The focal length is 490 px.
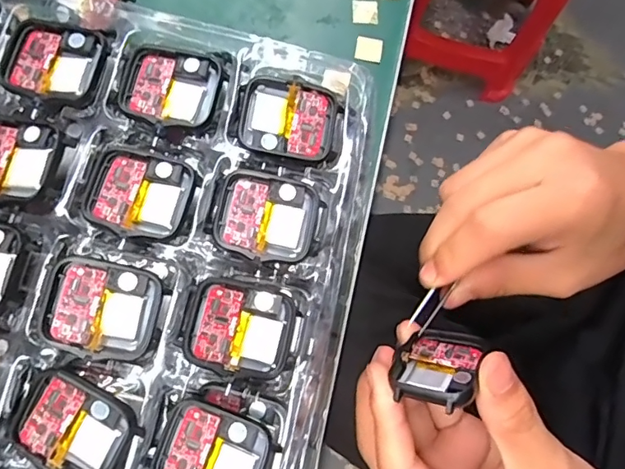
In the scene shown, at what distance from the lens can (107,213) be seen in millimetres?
209

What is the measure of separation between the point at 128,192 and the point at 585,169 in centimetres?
19.6

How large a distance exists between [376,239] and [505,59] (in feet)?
2.547

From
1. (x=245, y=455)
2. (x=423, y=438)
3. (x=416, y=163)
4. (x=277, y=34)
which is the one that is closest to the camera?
(x=245, y=455)

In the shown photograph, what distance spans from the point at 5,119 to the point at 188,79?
0.263 feet

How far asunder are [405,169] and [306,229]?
0.894 m

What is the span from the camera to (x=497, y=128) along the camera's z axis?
1148mm

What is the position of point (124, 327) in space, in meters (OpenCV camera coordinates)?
(-0.077, 0.038, 0.202)

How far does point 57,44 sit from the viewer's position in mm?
226

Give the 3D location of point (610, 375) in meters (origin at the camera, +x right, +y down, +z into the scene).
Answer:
(0.218, 0.103, 0.366)

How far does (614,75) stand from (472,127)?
1.308ft

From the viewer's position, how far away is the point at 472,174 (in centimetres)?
24.5

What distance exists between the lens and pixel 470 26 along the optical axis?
1.218 meters

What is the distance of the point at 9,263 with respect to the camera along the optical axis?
0.650 feet

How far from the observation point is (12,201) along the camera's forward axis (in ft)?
0.655

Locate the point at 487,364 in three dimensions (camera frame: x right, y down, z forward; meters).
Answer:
(0.073, 0.054, 0.209)

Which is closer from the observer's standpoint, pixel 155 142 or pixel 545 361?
pixel 155 142

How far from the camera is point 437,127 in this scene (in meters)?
1.123

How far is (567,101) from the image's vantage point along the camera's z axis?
3.864 ft

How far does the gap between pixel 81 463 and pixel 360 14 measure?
0.275m

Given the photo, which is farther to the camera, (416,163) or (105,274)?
(416,163)

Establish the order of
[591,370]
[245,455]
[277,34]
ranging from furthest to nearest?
[591,370] > [277,34] > [245,455]

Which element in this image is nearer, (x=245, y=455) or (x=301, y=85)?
(x=245, y=455)
